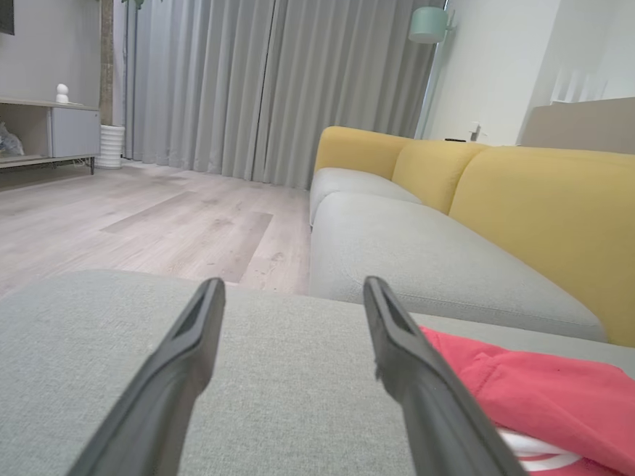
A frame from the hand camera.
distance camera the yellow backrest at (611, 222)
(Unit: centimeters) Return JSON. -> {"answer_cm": 81}
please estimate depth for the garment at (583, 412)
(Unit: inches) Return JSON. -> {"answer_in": 11}
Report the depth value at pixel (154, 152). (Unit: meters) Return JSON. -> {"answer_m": 3.57}
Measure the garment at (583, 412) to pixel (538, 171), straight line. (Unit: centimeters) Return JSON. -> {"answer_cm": 104}
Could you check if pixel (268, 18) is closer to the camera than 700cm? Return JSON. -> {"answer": true}
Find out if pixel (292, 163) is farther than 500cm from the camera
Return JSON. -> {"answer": false}
